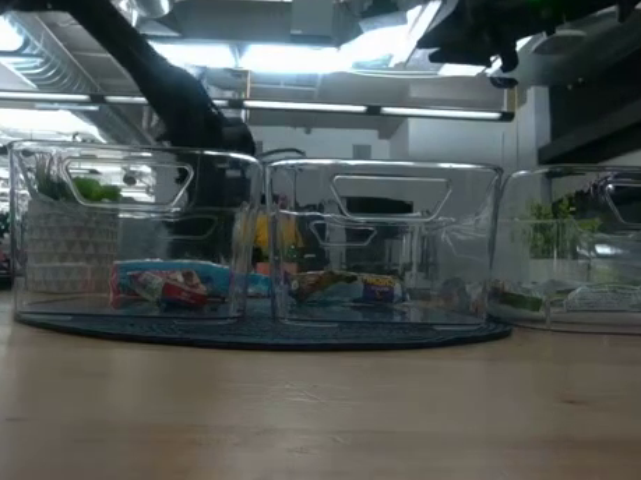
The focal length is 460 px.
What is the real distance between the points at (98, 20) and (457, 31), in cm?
43.7
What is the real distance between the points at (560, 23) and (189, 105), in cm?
46.4
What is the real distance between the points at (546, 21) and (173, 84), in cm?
45.9
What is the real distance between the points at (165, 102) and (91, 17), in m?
0.135
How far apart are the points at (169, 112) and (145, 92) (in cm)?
4.2
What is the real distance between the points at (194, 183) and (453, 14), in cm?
39.4
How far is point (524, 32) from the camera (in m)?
0.519
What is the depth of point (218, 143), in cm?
69.3
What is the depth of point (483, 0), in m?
0.463
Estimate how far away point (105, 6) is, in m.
0.576
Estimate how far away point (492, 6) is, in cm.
46.8
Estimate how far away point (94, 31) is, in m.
0.586
